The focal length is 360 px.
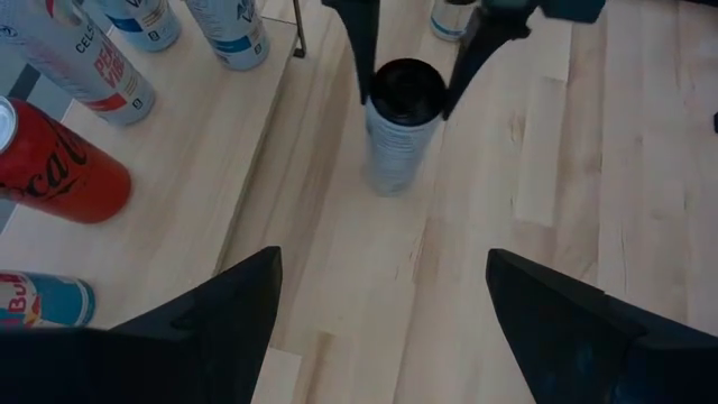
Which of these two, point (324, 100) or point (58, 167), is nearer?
point (58, 167)

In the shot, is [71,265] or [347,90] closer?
[71,265]

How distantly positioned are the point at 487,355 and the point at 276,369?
204 millimetres

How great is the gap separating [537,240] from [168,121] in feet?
1.316

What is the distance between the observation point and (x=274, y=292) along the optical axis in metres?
0.092

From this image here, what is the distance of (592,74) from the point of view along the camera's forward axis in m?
0.446

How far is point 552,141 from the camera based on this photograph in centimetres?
41.9

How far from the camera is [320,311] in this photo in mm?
360

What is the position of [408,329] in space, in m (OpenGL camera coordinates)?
(0.047, -0.122, -0.358)

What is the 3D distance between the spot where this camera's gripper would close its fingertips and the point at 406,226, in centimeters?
27.9

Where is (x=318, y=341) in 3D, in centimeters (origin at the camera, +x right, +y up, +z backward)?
(-4.2, -13.2, -35.2)

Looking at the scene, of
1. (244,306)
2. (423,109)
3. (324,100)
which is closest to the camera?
(244,306)

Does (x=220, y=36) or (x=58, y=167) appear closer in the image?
(x=58, y=167)

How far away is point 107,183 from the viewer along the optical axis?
303mm

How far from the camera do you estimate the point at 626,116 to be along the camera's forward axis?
43.1cm

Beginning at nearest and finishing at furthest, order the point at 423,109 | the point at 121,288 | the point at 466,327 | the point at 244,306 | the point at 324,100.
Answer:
the point at 244,306, the point at 423,109, the point at 121,288, the point at 466,327, the point at 324,100

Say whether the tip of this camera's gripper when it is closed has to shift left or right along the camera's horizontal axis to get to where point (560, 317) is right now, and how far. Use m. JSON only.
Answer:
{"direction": "right", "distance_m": 0.033}

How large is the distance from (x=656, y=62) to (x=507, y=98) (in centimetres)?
20.6

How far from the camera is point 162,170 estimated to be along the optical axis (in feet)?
1.141

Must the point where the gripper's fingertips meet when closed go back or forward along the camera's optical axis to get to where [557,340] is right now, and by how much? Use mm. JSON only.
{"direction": "back", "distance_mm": 31}

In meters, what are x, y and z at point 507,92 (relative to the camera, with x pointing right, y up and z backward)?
(0.176, 0.136, -0.435)

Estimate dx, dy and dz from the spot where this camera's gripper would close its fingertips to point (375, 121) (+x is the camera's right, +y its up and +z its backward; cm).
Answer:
(0.0, 8.0, -15.3)

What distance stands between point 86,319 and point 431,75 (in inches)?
13.37

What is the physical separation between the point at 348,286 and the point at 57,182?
25.2 centimetres

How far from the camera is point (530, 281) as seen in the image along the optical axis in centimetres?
8.8

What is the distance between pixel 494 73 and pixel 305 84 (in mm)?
229

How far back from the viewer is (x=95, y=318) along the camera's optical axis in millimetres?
309
